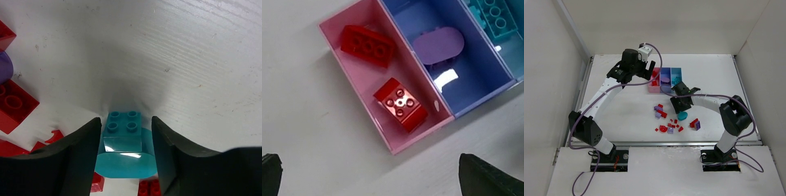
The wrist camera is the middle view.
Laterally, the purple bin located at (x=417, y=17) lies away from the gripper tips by 0.057 m to the right.
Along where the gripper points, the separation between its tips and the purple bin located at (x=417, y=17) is 0.288 m.
